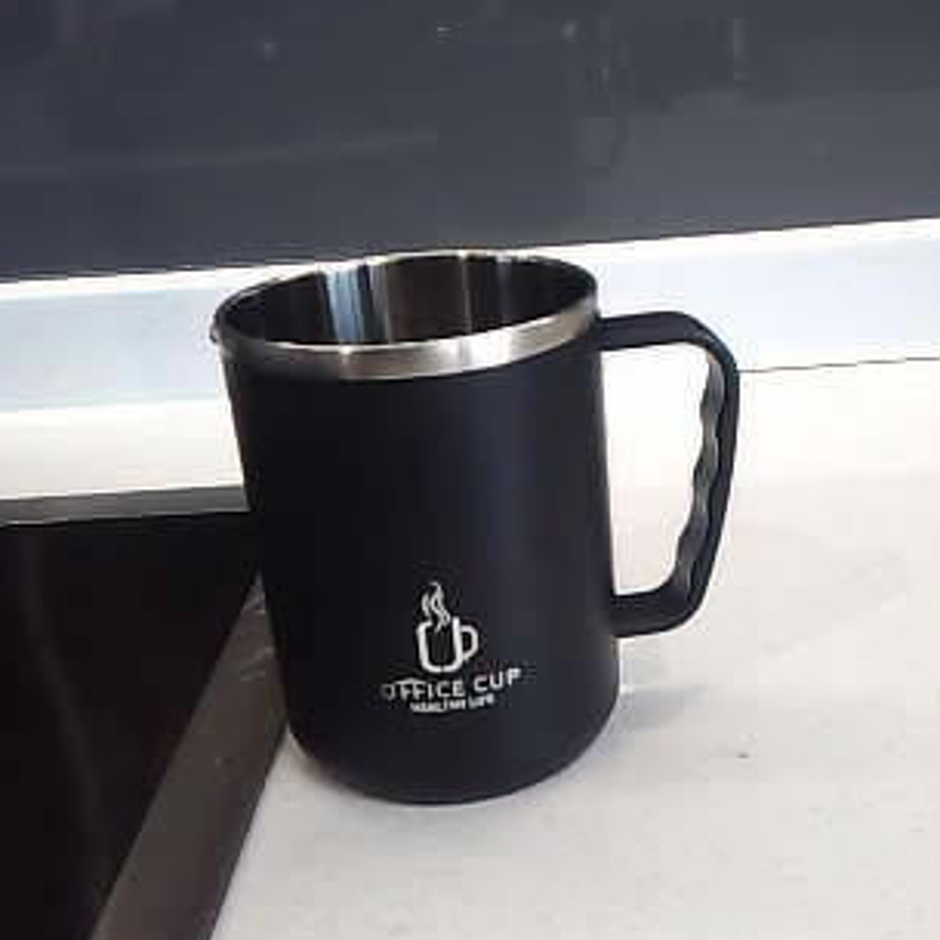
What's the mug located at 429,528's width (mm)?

It measures about 114 millimetres.

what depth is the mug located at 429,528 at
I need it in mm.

Estimated at 290 millimetres.

